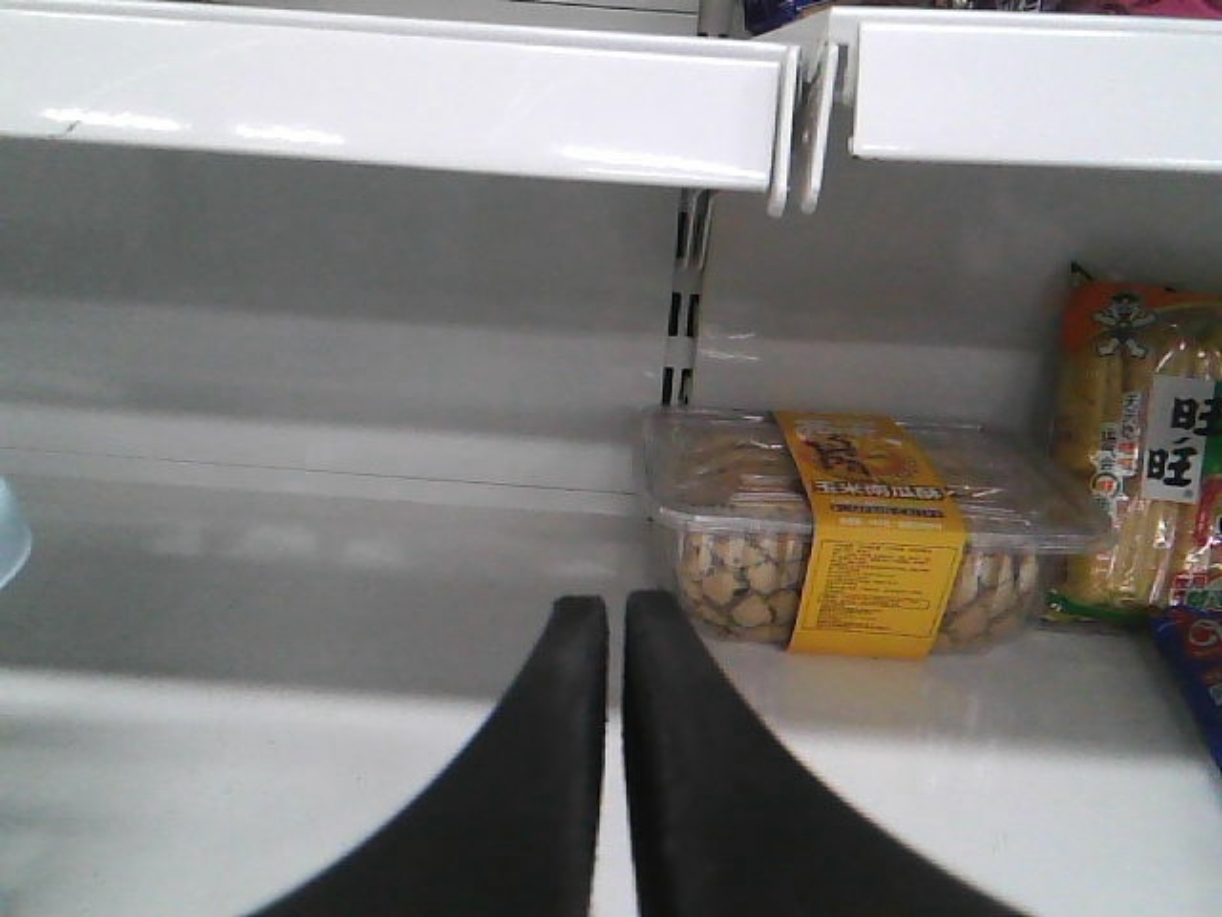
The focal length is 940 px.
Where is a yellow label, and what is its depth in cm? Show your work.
Pixel: (860, 526)
Edge pixels: (812, 537), (965, 530)
Size in pixels = sqrt((965 - 812)**2 + (537 - 530)**2) = 153 px
Real size ~ 7.2 cm
Distance = focal length * real size / size in pixels = 940 * 7.2 / 153 = 44.2 cm
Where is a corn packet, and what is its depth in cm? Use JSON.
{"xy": [1146, 449], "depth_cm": 53.5}
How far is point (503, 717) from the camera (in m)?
0.086
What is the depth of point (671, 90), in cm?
20.3
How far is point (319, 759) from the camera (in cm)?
41.4
